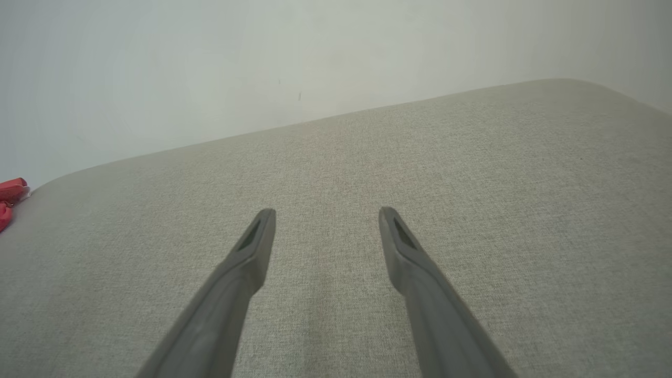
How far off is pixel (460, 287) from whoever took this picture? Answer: 154 mm
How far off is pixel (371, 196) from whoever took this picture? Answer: 223 mm
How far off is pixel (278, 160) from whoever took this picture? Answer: 305 mm
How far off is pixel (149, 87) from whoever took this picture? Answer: 544 mm
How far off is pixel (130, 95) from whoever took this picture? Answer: 555 mm
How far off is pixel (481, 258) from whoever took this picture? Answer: 163 mm
